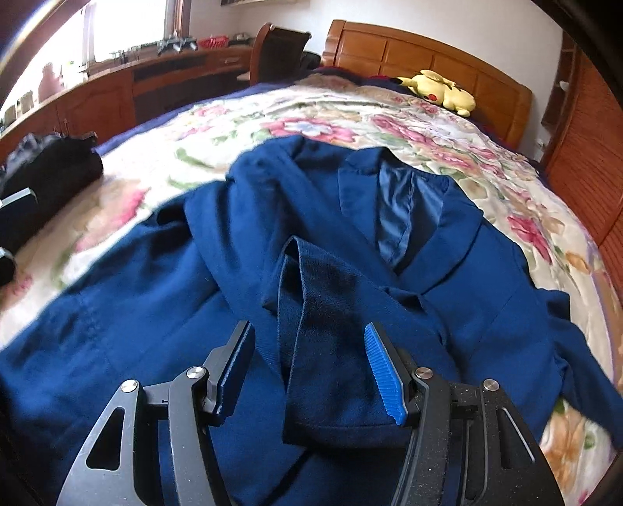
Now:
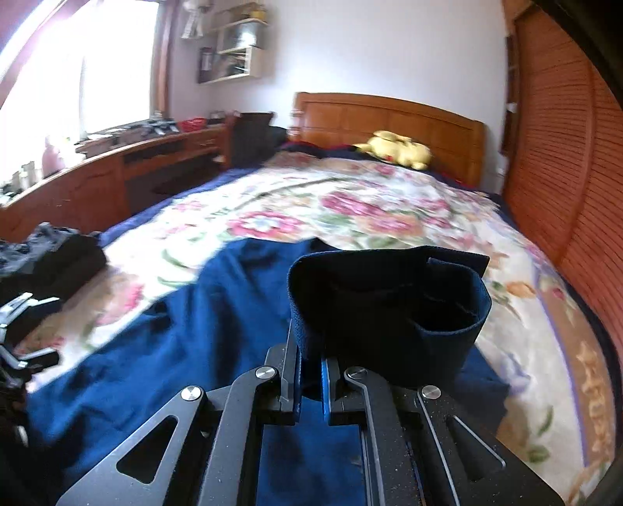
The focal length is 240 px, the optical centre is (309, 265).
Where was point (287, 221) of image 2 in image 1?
[338, 130]
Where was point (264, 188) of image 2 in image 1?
[301, 100]
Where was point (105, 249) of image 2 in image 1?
[103, 157]
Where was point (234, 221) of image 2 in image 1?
[270, 123]
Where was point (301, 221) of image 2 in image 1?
[355, 133]
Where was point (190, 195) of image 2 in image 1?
[213, 101]
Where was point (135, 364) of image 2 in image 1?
[120, 310]
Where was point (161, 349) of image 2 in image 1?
[167, 281]
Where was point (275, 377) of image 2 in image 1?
on the gripper
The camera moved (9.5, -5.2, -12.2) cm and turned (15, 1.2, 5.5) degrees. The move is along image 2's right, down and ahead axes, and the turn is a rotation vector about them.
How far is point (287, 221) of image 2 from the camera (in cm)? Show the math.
Match in image 1: (338, 130)
Lens distortion: too large to triangulate
Depth by eye ≈ 68.8 cm
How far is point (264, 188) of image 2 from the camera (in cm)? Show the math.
Match in image 1: (301, 100)
Lens distortion: too large to triangulate
Depth by eye ≈ 94.3 cm
